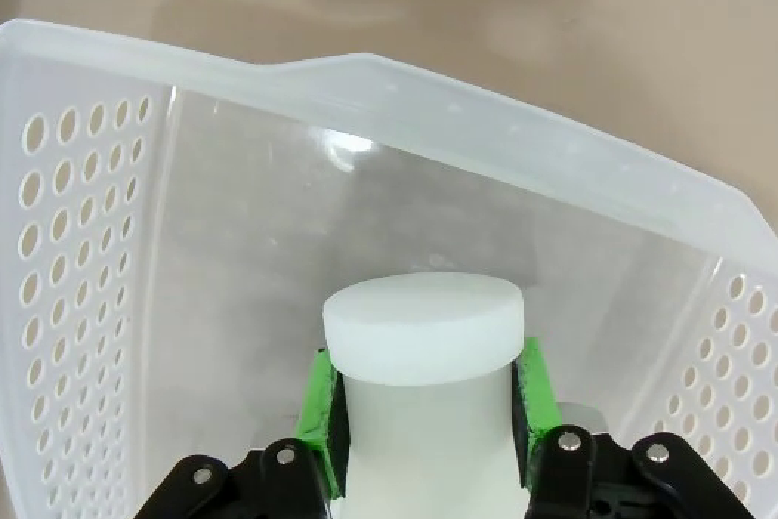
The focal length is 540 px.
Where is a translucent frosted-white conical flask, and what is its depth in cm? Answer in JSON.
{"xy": [425, 318], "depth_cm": 12.3}
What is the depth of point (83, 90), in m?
0.099
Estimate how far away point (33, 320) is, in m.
0.104
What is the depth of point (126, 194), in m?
0.137
